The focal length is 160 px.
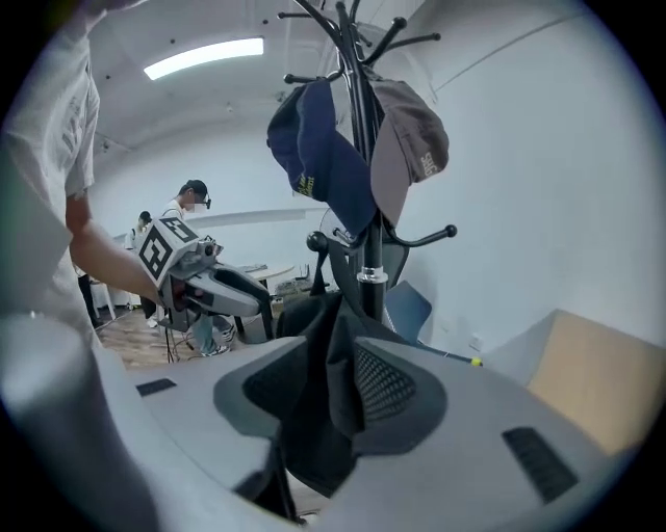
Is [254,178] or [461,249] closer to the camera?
[461,249]

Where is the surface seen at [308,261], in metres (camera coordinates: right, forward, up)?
(-0.431, 2.677, 0.024)

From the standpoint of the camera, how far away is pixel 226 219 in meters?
2.191

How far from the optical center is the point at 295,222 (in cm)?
252.1

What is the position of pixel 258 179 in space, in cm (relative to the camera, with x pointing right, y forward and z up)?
(-116.2, 213.5, 129.8)

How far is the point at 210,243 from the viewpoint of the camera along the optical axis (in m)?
0.207

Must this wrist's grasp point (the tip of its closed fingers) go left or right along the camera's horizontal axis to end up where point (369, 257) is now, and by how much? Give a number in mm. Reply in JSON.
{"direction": "right", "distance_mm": 68}

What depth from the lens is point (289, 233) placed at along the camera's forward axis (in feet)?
8.286

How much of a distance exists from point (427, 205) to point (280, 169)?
217.2 cm

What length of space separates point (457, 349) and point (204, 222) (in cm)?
348.1

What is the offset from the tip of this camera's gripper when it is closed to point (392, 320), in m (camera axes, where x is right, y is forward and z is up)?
(0.236, 0.460, -0.171)

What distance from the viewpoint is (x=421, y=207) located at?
1152 millimetres

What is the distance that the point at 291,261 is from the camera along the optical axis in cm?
260.5

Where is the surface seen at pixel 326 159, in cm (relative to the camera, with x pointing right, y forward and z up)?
(-1.0, 18.8, 13.9)

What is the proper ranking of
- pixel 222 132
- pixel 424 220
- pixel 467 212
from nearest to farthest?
pixel 467 212 < pixel 424 220 < pixel 222 132

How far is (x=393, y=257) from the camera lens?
1.063 m

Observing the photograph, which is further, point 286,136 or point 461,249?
point 461,249

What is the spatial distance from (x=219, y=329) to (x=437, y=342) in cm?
200.6

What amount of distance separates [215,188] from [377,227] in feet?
9.095

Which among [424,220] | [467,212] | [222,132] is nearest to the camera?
[467,212]

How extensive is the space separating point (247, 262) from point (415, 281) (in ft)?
7.966

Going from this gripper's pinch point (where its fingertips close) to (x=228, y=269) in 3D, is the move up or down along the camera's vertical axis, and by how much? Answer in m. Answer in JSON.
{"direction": "up", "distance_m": 0.042}

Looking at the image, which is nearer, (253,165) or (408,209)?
(408,209)

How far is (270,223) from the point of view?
7.908 feet

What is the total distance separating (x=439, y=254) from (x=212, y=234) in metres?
3.000

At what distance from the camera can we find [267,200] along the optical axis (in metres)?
2.244

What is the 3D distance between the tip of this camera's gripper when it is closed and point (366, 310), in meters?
0.184
